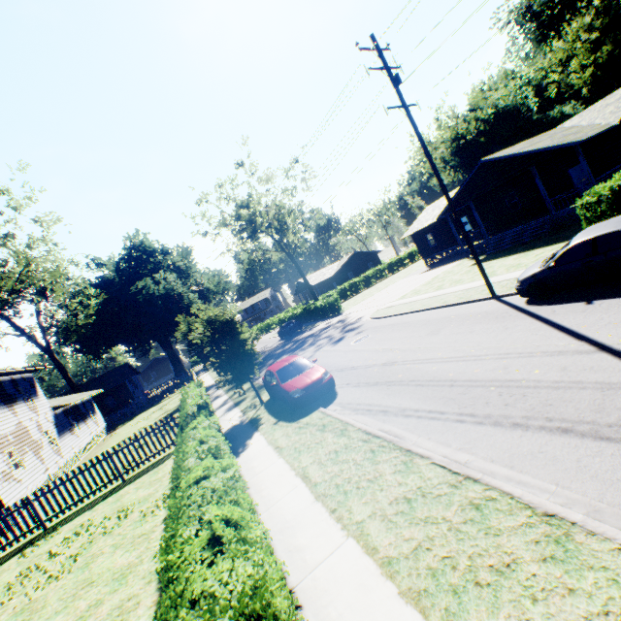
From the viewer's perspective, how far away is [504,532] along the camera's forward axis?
3.85 m

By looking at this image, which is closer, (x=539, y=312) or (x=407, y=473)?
(x=407, y=473)

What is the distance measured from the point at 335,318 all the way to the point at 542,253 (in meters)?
19.3

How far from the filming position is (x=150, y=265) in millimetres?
58062

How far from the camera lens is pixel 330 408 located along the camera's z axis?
1053 cm

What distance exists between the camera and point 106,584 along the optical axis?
709 centimetres

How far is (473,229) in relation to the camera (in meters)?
31.5

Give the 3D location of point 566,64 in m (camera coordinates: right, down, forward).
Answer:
(42.25, -40.65, 51.31)

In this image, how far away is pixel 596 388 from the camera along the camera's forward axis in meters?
5.52

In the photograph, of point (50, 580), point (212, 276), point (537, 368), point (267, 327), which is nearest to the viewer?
point (537, 368)

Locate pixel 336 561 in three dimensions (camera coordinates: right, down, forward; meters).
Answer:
(0.38, 3.74, 4.62)

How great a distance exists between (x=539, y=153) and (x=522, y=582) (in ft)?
80.4

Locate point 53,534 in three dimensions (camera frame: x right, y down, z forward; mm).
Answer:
(-9874, 8604, 11945)

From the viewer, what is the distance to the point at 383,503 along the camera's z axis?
525 cm

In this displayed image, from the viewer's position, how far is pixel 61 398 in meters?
31.3

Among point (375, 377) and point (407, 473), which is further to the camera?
point (375, 377)

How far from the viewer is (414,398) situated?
27.5 ft

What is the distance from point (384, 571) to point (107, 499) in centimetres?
1352

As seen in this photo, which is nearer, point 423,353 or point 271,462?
point 271,462

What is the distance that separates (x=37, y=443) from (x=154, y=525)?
726 inches

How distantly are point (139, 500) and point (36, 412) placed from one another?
58.2ft

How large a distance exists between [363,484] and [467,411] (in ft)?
9.01

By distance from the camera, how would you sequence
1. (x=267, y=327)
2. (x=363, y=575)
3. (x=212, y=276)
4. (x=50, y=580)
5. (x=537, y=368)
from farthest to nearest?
(x=267, y=327)
(x=212, y=276)
(x=50, y=580)
(x=537, y=368)
(x=363, y=575)
